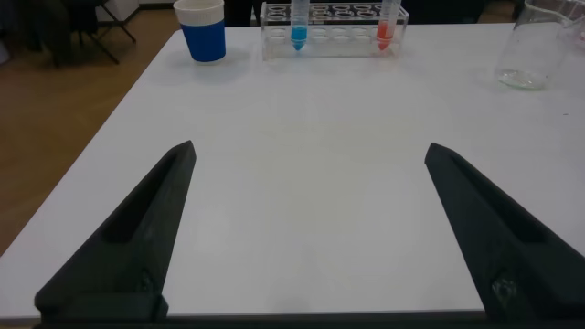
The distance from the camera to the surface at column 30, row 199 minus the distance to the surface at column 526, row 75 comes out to 0.804 metres.
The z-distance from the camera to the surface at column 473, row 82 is 0.448 metres.
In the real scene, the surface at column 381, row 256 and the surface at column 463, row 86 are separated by 0.333 metres, point to point.
